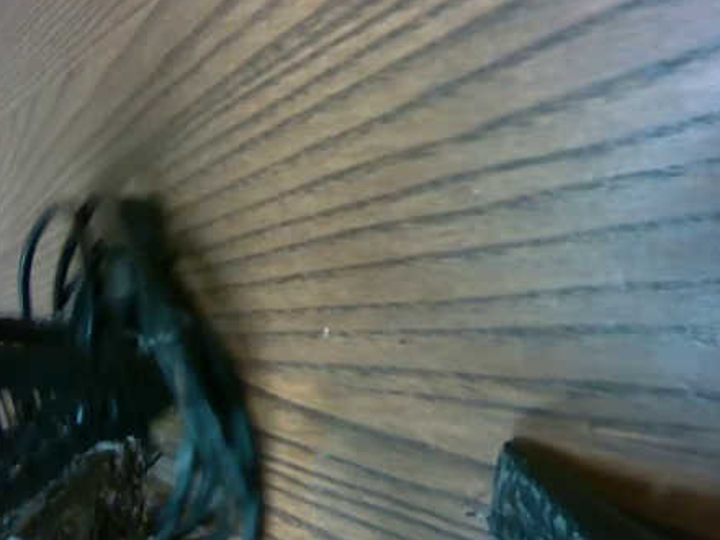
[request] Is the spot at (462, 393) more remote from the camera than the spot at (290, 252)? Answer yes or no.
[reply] No.
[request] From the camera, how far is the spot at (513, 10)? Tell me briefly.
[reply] 3.7 inches from the camera.
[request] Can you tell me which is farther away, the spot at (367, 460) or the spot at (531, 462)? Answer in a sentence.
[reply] The spot at (367, 460) is deeper.
